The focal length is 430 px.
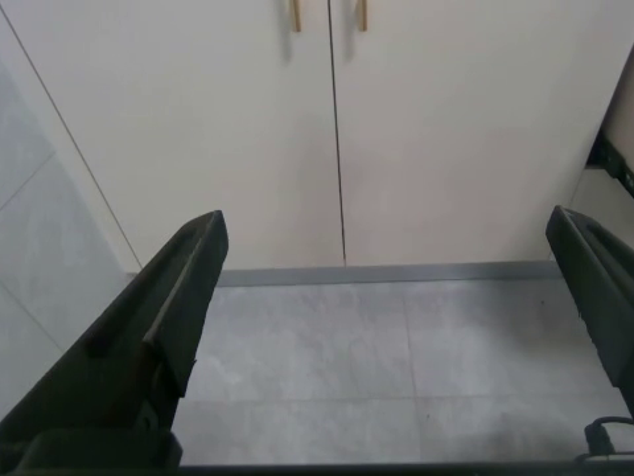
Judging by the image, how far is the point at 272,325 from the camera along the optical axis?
0.919 meters

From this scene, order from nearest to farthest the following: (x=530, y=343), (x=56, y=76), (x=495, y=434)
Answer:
(x=56, y=76) → (x=495, y=434) → (x=530, y=343)

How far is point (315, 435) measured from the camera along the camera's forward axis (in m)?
0.753

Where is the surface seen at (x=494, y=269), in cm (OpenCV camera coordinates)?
(40.0, 7.0, 93.5)

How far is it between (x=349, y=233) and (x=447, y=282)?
0.293m

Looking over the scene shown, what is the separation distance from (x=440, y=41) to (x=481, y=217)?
0.338m

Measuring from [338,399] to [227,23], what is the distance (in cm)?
63.7

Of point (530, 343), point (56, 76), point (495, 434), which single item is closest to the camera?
point (56, 76)

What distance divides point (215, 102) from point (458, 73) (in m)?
0.348

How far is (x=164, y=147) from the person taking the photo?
27.09 inches

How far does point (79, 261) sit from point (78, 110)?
0.249 meters

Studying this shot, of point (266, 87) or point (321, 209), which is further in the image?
point (321, 209)

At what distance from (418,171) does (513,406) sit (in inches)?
18.23

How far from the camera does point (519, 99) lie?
2.012 ft

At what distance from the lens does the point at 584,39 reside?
55.1 cm

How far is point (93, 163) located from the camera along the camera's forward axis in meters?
0.710

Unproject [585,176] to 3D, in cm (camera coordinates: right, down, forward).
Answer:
(46.2, -10.6, 69.7)

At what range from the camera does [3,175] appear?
60.0cm

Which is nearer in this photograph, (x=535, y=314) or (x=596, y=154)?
(x=596, y=154)

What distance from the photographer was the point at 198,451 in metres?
0.752

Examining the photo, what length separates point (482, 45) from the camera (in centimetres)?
56.4

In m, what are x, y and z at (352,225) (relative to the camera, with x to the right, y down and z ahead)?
(0.066, -0.023, 0.797)

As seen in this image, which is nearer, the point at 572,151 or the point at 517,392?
the point at 572,151
